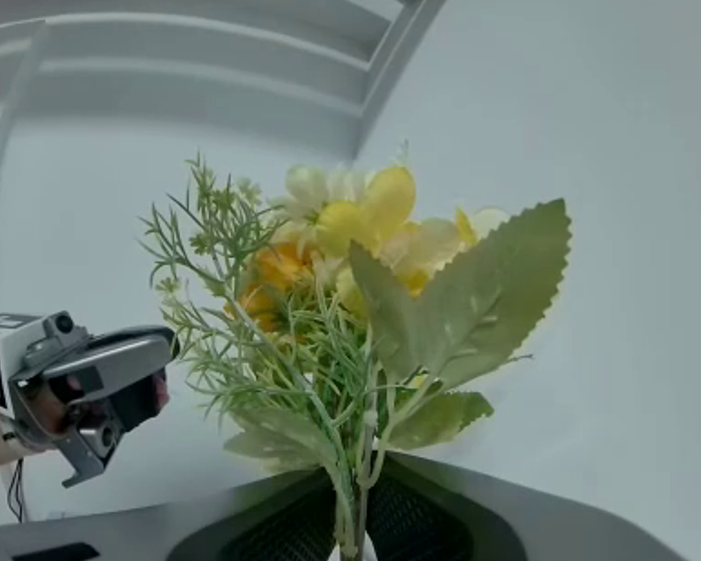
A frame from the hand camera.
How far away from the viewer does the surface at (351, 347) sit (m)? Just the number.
0.10
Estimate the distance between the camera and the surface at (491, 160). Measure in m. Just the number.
0.33
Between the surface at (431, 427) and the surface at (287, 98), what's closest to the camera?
surface at (431, 427)
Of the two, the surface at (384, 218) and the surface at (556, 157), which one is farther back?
surface at (556, 157)
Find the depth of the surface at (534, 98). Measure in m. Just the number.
0.27
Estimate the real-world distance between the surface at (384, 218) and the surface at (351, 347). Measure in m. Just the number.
0.05
